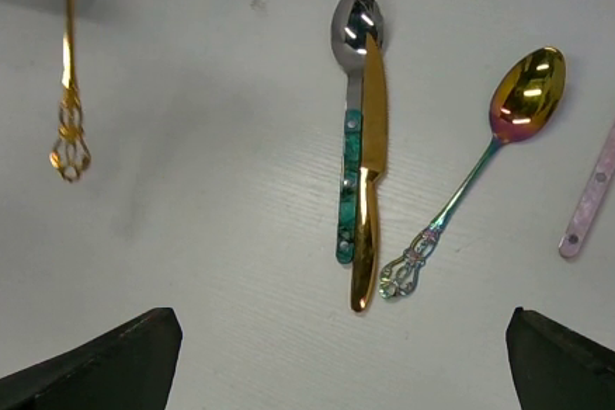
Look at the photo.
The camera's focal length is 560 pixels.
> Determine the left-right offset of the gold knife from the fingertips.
0.024 meters right.
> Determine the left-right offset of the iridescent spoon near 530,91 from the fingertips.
0.126 meters right.
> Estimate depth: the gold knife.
0.403 meters.
